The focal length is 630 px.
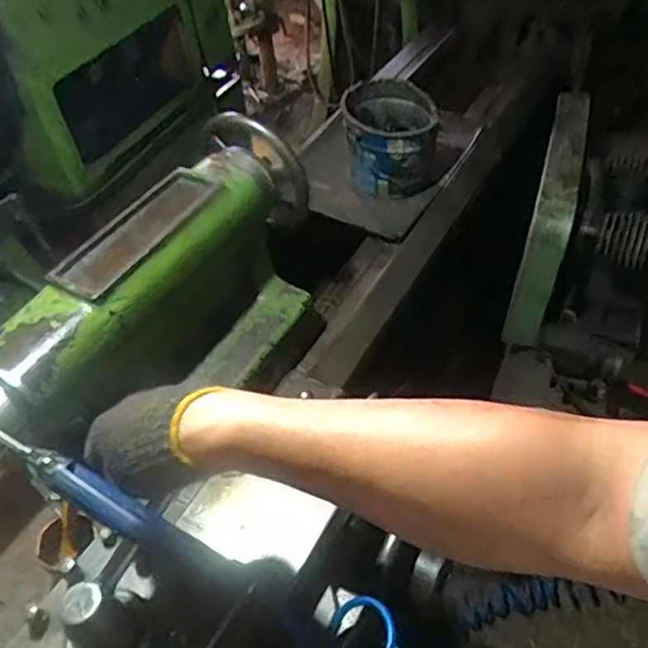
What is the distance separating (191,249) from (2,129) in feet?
3.683

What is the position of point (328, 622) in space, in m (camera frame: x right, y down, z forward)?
(0.004, 0.289, 0.610)

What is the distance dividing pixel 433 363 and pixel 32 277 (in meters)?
1.510

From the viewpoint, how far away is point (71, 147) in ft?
6.574

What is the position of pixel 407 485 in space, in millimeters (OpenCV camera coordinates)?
(50, 97, 378)

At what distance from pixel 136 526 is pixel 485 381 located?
2.280ft

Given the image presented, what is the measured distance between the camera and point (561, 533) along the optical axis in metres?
0.345

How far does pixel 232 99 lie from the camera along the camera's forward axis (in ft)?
8.908

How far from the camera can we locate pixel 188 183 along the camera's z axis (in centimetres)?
87.5

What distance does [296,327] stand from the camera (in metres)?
0.939

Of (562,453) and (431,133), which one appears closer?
(562,453)

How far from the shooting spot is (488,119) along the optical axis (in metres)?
1.568

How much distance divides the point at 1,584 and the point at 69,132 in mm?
1627

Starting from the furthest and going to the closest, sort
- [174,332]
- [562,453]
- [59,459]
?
[174,332] > [59,459] > [562,453]

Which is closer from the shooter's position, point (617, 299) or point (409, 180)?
point (617, 299)

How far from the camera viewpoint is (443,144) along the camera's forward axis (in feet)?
4.585

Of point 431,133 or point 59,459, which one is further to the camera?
point 431,133

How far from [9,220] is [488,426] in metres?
1.872

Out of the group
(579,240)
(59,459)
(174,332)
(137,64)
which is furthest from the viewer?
(137,64)

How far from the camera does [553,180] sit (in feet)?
4.557

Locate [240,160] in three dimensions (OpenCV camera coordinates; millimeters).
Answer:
(-119, -234, 905)

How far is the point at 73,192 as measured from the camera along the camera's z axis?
6.679 feet

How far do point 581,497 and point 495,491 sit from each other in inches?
1.78
